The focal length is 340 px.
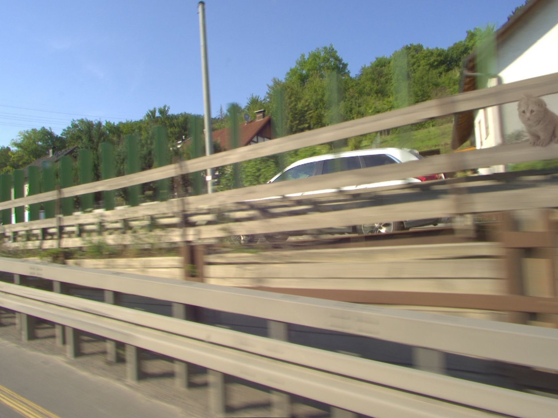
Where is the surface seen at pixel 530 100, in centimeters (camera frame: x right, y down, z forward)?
(185, -77, 266)

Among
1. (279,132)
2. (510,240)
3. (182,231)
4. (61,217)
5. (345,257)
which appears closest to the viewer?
(510,240)

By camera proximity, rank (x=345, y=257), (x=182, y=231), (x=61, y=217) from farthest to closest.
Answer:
(x=61, y=217)
(x=182, y=231)
(x=345, y=257)

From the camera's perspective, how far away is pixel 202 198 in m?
4.06

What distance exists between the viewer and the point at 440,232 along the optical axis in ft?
9.89

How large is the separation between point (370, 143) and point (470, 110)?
4128 cm

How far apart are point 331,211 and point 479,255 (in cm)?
144

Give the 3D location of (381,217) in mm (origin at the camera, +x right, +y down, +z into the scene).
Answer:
(909, 74, 3106)

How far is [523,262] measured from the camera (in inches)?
99.7

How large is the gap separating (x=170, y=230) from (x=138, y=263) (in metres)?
0.84

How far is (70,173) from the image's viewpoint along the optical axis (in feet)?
20.7

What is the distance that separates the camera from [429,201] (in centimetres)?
326

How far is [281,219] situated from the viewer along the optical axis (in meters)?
3.99

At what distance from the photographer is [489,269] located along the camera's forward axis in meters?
2.54

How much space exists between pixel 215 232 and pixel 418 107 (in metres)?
2.42

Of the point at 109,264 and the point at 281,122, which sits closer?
the point at 281,122

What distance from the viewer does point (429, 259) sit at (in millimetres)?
2780

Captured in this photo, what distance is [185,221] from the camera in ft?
14.4

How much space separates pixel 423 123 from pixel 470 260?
1.16m

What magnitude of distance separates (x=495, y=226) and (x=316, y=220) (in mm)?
1461

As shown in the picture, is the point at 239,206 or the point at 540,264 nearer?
the point at 540,264

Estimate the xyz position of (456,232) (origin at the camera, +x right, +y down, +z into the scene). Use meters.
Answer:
(1.49, 0.19, 2.98)

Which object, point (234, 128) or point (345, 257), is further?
point (234, 128)
